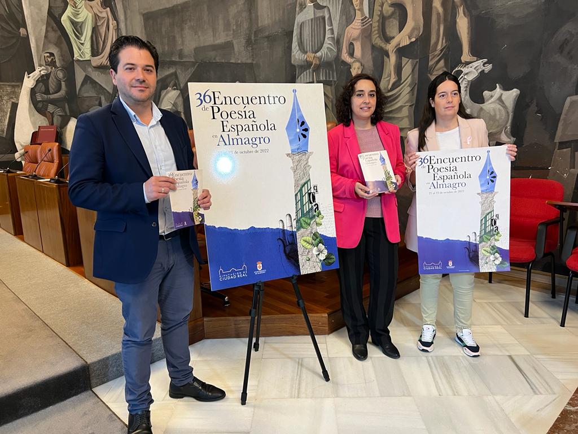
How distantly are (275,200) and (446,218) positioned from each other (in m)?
1.03

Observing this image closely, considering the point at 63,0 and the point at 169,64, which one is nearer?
the point at 169,64

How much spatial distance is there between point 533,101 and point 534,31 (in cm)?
58

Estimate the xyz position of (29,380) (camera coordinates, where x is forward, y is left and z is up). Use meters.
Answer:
(2.10, 1.32, -0.83)

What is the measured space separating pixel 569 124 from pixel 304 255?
9.16 ft

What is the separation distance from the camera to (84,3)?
7703mm

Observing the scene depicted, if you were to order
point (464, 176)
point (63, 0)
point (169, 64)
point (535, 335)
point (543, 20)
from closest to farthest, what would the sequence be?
point (464, 176)
point (535, 335)
point (543, 20)
point (169, 64)
point (63, 0)

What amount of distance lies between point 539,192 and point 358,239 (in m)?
2.01

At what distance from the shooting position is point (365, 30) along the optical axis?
4.57 metres

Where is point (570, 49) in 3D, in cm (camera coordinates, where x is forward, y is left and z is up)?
(337, -231, 137)

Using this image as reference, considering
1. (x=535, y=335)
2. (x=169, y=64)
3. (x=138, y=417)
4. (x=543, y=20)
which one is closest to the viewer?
(x=138, y=417)

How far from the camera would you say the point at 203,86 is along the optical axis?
72.6 inches

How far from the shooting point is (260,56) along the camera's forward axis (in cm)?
574

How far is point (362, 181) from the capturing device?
7.68 ft

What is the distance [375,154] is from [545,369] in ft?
5.29

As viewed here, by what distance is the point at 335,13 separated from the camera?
4.76 metres

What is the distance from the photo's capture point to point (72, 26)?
7.91m

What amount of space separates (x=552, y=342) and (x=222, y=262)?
2272 millimetres

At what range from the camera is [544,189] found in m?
3.39

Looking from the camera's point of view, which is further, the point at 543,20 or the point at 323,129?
the point at 543,20

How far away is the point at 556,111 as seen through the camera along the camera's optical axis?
350cm

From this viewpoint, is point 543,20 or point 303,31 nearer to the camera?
point 543,20

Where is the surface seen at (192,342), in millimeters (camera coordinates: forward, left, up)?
(2775, 648, -842)
